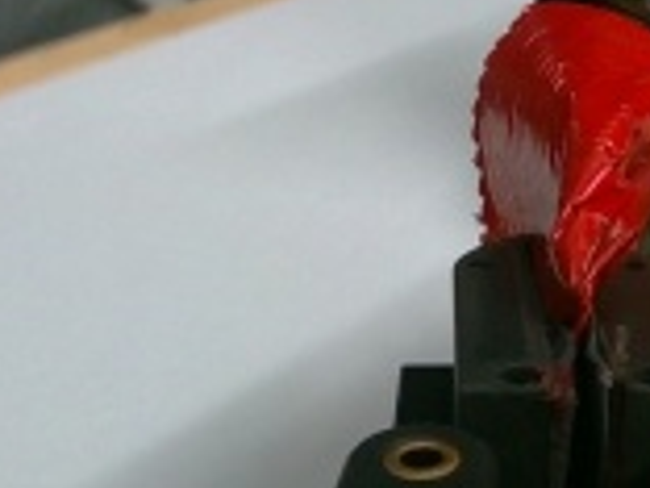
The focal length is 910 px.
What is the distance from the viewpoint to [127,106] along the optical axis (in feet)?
1.188

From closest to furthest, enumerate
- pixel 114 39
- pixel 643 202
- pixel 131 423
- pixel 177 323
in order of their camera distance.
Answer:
pixel 643 202 < pixel 131 423 < pixel 177 323 < pixel 114 39

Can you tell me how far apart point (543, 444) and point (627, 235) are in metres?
0.029

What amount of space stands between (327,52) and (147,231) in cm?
12.9

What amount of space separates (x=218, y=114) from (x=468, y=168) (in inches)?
3.88

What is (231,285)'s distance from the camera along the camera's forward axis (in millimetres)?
298

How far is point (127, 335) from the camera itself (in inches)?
11.12

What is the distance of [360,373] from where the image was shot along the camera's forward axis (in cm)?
27.5

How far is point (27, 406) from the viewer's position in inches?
10.34

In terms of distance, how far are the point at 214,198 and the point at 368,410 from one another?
10.3 centimetres

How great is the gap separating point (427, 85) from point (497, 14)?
0.238 ft

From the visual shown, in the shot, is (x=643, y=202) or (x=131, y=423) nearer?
(x=643, y=202)

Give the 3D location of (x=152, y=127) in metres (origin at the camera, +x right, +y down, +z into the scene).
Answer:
(-0.063, -0.043, 0.355)

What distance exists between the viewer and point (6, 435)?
25.6 centimetres

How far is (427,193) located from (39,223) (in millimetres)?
132

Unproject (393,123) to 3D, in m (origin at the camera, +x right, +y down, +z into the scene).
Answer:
(0.029, -0.048, 0.365)

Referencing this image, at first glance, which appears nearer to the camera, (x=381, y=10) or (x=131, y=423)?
(x=131, y=423)

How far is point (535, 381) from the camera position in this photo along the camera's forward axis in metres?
0.077

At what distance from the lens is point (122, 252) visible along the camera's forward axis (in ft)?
1.007

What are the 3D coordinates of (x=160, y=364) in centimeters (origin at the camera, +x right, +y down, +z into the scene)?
(-4.7, 3.6, 27.5)

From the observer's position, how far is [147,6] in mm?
1563

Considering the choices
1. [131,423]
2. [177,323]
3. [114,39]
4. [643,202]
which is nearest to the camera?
[643,202]
